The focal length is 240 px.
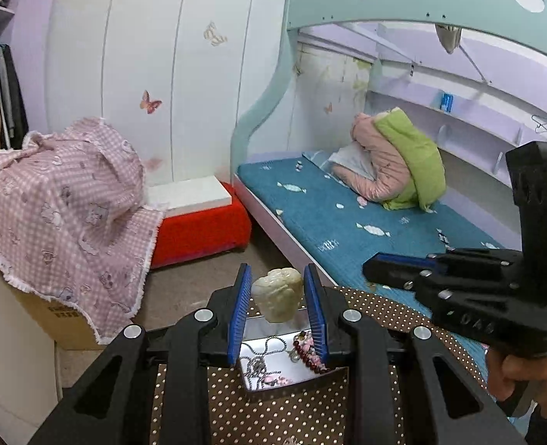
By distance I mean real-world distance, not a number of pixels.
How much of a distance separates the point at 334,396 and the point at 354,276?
1.994ft

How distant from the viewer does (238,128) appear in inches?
53.46

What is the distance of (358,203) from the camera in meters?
1.264

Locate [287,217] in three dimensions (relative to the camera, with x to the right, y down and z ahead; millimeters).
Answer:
(65, -23, 1091)

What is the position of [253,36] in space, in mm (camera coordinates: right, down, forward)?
(-119, -1072, 1065)

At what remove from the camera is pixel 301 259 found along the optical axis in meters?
0.988

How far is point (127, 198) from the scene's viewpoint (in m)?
0.891

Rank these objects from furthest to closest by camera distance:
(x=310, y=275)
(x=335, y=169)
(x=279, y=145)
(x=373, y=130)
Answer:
(x=279, y=145)
(x=335, y=169)
(x=373, y=130)
(x=310, y=275)

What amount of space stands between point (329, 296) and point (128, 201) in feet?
3.445

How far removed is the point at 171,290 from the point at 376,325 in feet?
4.160

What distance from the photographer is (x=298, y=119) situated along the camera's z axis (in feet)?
5.027

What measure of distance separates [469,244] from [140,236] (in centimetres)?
174.6

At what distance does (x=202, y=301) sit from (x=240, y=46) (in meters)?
1.413

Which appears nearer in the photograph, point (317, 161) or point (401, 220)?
point (401, 220)

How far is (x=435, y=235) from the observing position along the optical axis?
1066 mm

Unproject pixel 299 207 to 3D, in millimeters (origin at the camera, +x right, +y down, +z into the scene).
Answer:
(129, -74, 1167)

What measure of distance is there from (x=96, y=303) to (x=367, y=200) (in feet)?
4.546

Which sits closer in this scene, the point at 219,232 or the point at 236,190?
the point at 219,232

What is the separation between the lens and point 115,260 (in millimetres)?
743

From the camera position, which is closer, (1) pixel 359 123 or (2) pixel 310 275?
(2) pixel 310 275

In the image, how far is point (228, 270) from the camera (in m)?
1.337

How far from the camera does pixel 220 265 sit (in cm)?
135.8

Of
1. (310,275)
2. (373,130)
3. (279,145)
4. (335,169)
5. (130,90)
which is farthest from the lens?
(279,145)
